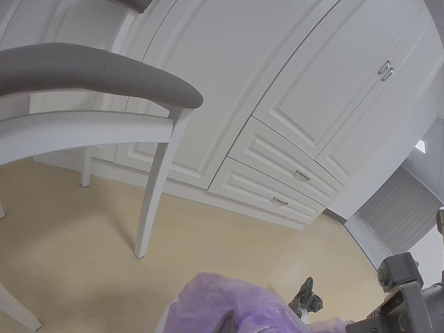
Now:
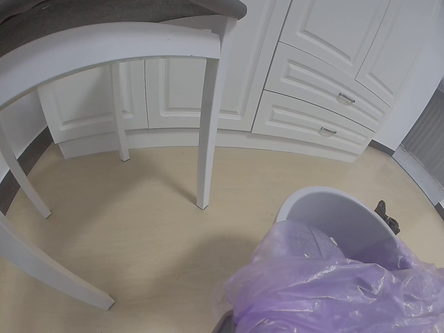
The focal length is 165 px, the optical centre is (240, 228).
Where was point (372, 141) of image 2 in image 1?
[325, 211]
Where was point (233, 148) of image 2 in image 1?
[188, 201]
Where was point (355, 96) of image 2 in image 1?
[311, 175]
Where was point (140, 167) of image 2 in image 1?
[96, 198]
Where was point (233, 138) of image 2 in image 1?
[190, 192]
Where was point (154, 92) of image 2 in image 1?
hidden
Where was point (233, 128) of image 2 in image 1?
[191, 183]
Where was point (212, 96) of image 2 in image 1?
[158, 170]
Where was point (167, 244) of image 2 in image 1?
[97, 285]
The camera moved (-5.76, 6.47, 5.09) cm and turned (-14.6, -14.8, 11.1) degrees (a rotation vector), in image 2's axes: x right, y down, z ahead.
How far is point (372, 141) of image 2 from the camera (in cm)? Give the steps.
Match in image 1: (325, 211)
Lens distortion: too large to triangulate
Depth ≈ 146.4 cm
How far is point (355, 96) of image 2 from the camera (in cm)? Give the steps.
Match in image 1: (311, 175)
Lens distortion: too large to triangulate
Depth ≈ 53.6 cm
